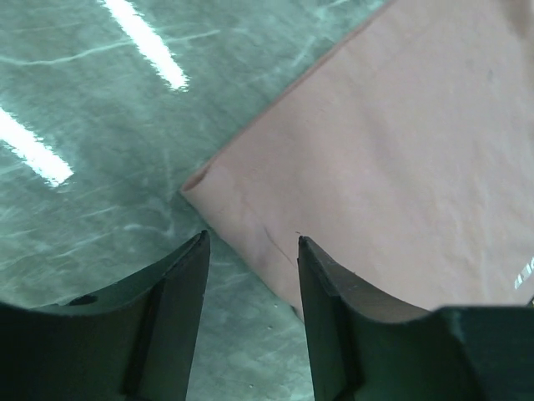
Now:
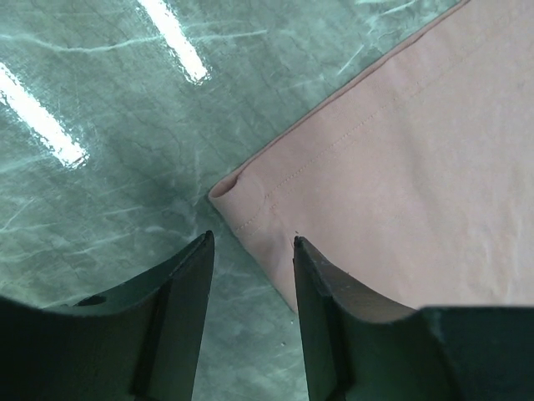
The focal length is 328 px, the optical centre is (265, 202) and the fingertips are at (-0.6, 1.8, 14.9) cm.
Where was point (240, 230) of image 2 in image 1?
[214, 221]
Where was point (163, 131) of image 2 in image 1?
[130, 133]
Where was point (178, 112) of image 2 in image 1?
[144, 114]
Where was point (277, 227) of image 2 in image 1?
[250, 216]
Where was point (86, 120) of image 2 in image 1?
[55, 129]
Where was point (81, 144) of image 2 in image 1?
[53, 151]
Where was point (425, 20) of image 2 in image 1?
[371, 8]
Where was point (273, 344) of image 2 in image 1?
[260, 328]
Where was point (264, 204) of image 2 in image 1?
[234, 194]
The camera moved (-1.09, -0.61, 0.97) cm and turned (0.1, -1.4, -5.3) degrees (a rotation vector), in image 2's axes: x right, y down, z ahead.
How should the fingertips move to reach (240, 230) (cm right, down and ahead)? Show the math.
Same point in image 1: (214, 221)
Lens distortion: small
With the camera's turn undone = (214, 221) rotated by (-0.1, 1.4, 5.3) degrees = (221, 217)
Disparity in x = 221 - 240 = -19 px
Pixels from centre = 221 - 265 = -44 px
Depth = (focal length × move right - pixels from centre × move ahead) / disparity = (328 × (-1.09) - (-44) × 0.97) / (-19) = (-357.52 - (-42.68)) / (-19) = -314.84 / (-19) = 16.6 cm
Right of the camera = (x - centre x) × depth / focal length = (240 - 265) × 16.6 / 328 = -1.3 cm
Down from the camera = (y - centre y) × depth / focal length = (230 - 202) × 16.6 / 328 = 1.4 cm
Offset = (right, down, depth) - fingertips = (-1.3, 1.4, 16.6) - (-0.6, 1.8, 14.9) = (-0.7, -0.4, 1.7) cm
Between the fingers? maybe
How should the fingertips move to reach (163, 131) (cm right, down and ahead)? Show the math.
Same point in image 1: (130, 133)
Lens distortion: small
With the camera's turn undone = (130, 133) rotated by (-0.1, 1.4, 5.3) degrees = (146, 123)
Disparity in x = 146 - 163 = -17 px
Pixels from centre = 146 - 265 = -119 px
Depth = (focal length × move right - pixels from centre × move ahead) / disparity = (328 × (-1.09) - (-119) × 0.97) / (-17) = (-357.52 - (-115.43)) / (-17) = -242.09 / (-17) = 14.2 cm
Right of the camera = (x - centre x) × depth / focal length = (163 - 265) × 14.2 / 328 = -4.4 cm
Down from the camera = (y - centre y) × depth / focal length = (131 - 202) × 14.2 / 328 = -3.1 cm
Offset = (right, down, depth) - fingertips = (-4.4, -3.1, 14.2) - (-0.6, 1.8, 14.9) = (-3.8, -4.9, -0.7) cm
Between the fingers? no
